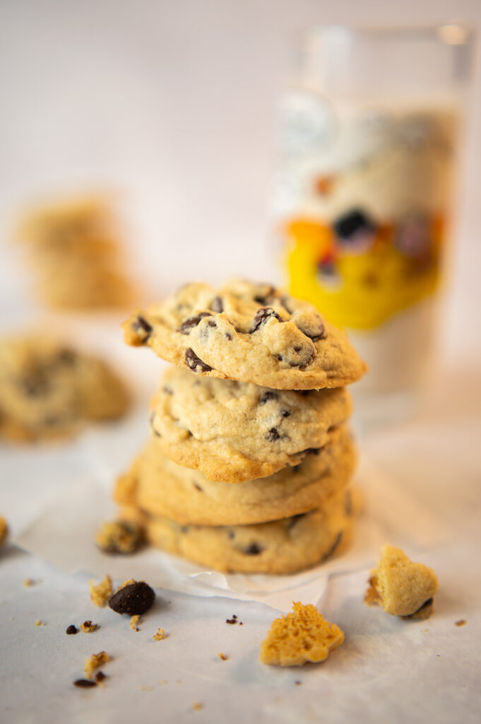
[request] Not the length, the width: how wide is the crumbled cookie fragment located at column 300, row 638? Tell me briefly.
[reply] Just about 2.0 centimetres.
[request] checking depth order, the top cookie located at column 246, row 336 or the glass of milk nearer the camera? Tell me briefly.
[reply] Closer: the top cookie
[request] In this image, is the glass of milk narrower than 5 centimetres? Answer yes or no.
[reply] no
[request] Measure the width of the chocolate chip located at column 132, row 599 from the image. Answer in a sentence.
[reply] It measures about 0.8 centimetres.
